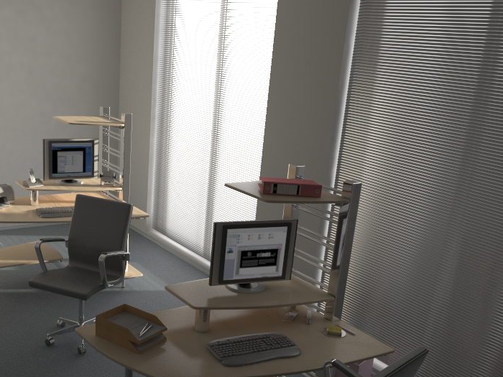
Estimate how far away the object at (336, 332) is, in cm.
361.4
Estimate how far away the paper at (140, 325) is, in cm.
337.6
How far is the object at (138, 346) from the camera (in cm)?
339.0
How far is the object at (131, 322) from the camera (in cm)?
337.1
